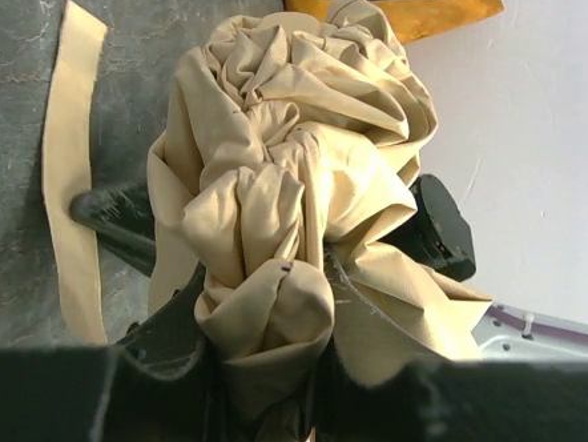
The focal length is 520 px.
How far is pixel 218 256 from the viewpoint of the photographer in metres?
0.089

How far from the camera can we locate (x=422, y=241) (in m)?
0.301

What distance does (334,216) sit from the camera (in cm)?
10.4

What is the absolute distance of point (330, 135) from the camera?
0.099m

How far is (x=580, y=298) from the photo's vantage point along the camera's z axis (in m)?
0.785

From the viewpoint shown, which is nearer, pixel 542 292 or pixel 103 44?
pixel 103 44

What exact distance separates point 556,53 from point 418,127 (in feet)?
2.584

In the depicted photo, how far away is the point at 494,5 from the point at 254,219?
2.307 feet

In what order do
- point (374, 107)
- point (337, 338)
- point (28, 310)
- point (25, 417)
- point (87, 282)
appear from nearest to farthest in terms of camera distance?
point (25, 417) → point (337, 338) → point (374, 107) → point (28, 310) → point (87, 282)

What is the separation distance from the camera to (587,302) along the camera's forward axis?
0.783 metres

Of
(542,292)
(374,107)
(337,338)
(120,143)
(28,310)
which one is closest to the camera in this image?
(337,338)

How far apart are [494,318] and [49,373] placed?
15.09 inches

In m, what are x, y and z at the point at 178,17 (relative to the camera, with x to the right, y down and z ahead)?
(-0.082, -0.144, 0.359)

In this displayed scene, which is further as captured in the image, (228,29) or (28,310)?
(28,310)

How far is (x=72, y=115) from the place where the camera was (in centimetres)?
24.8

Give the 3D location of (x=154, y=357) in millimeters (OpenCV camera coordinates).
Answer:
(-20, 19, 75)

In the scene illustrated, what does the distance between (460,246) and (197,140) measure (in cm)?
24.7

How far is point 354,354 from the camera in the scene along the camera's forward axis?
0.076m

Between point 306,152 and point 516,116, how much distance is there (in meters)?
0.789

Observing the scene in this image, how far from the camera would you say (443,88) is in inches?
31.91

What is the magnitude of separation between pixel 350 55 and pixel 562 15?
2.678ft

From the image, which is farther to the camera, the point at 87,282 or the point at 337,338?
the point at 87,282

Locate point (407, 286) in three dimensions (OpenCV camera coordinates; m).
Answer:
(0.027, 0.016, 0.128)
